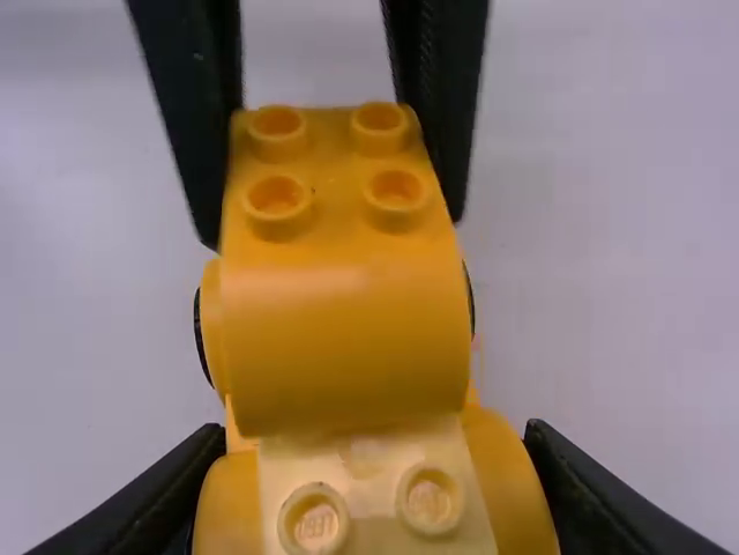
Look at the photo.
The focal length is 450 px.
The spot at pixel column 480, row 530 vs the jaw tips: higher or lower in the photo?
Lower.

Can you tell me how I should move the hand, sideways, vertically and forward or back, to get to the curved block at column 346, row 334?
0.4 cm left, then 3.9 cm up, then 1.7 cm back.

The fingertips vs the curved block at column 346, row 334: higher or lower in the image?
Lower.

